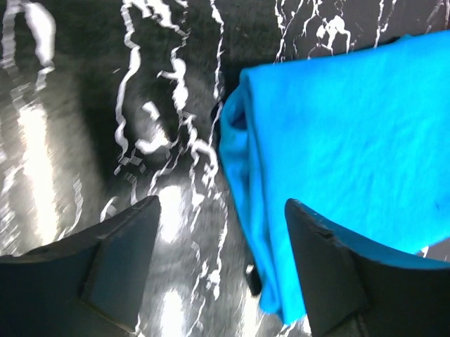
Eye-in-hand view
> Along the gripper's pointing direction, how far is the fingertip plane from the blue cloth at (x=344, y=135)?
Approx. 6.3 cm.
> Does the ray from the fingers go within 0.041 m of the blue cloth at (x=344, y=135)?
no
